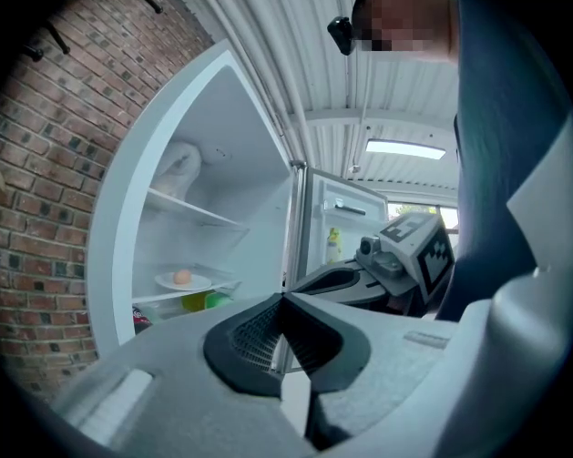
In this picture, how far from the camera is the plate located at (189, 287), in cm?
Close to 28.8 centimeters.
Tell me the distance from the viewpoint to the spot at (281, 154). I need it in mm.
Close to 403 millimeters.
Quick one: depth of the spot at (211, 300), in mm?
Around 416 millimeters.
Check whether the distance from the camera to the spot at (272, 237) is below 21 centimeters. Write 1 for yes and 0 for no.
0
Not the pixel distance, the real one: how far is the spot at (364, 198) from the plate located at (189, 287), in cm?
~72.0 centimeters
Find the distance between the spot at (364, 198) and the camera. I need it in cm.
About 56.9 centimeters.
